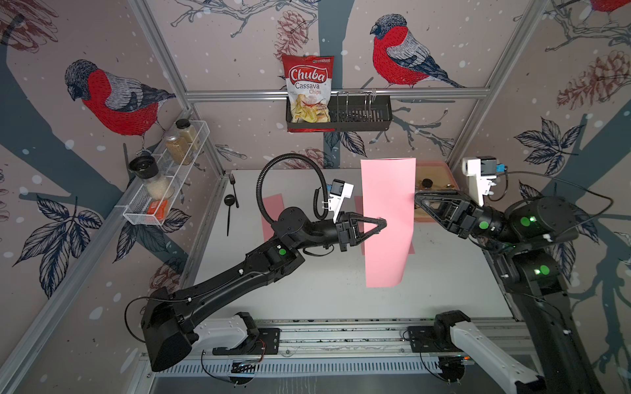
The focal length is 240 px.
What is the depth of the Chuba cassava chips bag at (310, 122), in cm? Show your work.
Endpoints: (291, 122), (330, 122)
Physical size ~ 14.4 cm
Size in the image = 330 - 291 = 39 px
Distance from the camera = focal length * physical size / size in the image = 240 * 14.4 / 39 = 88.6 cm
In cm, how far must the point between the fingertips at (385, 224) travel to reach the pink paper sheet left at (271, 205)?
69.2
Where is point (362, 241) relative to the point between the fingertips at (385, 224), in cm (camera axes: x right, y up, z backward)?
-5.1, -3.6, 0.4
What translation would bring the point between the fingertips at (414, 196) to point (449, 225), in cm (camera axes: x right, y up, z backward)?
5.1, -5.3, 3.2
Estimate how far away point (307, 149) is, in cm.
120.6
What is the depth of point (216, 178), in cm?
126.7
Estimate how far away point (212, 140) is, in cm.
114.3
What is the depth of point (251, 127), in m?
1.101
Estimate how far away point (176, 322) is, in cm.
39.4
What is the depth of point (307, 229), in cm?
48.3
